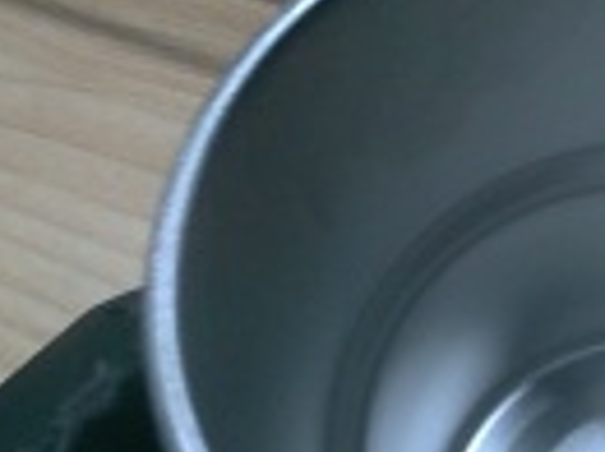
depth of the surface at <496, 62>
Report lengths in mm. 88 mm.
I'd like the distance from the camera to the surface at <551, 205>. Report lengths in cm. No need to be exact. 10 cm.
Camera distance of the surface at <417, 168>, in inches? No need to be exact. 4 in.
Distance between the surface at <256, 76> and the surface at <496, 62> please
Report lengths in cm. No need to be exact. 2 cm.
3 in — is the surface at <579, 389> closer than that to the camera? Nope.
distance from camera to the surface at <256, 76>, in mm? 78 mm.
